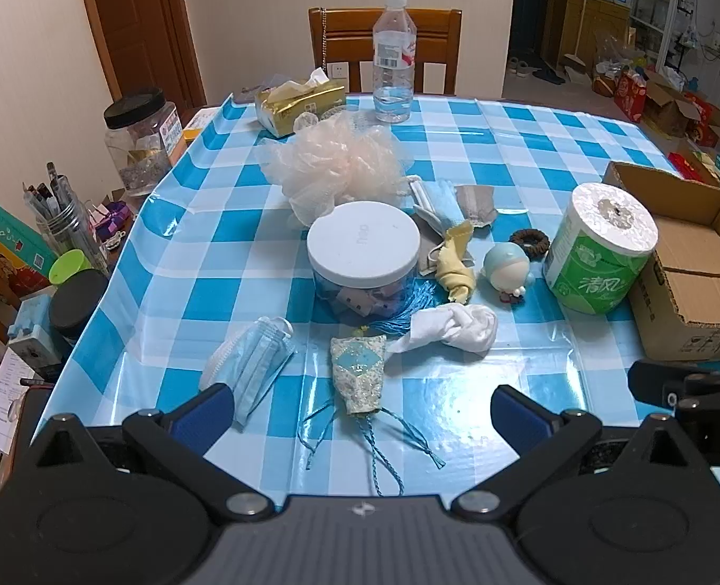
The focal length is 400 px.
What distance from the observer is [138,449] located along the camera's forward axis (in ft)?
0.25

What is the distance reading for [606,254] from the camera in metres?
0.30

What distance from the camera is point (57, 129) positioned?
0.92 meters

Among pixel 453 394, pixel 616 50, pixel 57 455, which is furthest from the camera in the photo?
pixel 616 50

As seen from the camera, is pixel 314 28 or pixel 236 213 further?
pixel 314 28

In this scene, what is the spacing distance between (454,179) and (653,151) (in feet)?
1.61

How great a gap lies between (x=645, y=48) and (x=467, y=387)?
14.514ft

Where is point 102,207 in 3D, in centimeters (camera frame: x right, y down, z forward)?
(-36.5, -12.0, 46.3)

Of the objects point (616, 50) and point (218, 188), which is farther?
point (616, 50)

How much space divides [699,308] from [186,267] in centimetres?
61.0

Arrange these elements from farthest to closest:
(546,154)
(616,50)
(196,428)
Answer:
1. (616,50)
2. (546,154)
3. (196,428)

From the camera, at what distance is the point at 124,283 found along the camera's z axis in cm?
34.2

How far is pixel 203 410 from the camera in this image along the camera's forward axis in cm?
11.6

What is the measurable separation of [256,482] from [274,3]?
2.18 meters

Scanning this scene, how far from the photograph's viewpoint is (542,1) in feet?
9.14

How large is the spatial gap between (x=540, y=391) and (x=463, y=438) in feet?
0.28

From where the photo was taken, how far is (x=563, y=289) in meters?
0.36

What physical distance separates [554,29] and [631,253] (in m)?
3.99

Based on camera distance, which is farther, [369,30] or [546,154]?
[369,30]

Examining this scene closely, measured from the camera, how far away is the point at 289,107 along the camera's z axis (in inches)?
22.45

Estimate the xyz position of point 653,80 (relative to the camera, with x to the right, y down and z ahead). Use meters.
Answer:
(2.426, -1.763, 2.229)

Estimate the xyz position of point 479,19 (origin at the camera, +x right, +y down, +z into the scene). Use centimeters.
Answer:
(63.9, -147.1, 168.4)

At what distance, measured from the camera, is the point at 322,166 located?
1.172 ft
